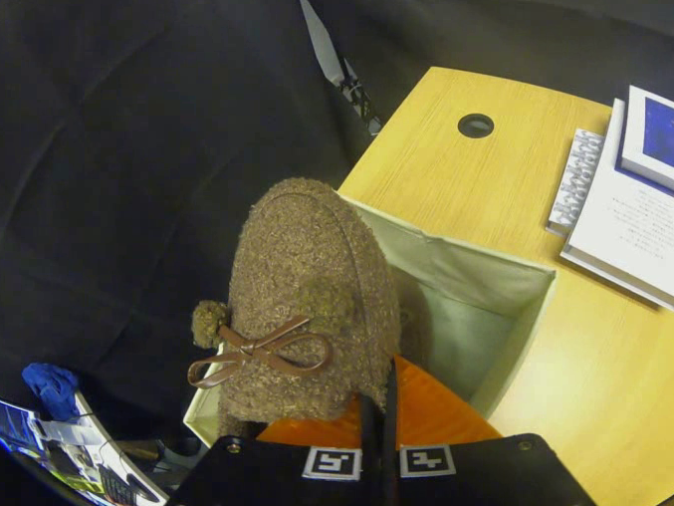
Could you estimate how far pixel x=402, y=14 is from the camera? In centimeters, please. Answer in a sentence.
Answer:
Looking through the camera, pixel x=402, y=14 is about 47.5 cm away.
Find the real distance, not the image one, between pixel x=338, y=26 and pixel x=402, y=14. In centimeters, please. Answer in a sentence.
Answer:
From pixel x=338, y=26 to pixel x=402, y=14 it is 19.8 cm.
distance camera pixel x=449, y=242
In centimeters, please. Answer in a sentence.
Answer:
Seen from the camera, pixel x=449, y=242 lies at a depth of 22.0 cm.
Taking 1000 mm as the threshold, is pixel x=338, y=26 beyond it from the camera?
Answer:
No.
